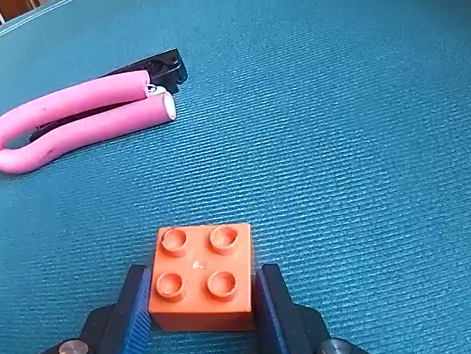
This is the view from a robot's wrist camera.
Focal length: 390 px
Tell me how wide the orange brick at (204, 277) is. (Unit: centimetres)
3.0
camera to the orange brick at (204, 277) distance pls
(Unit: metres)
0.114
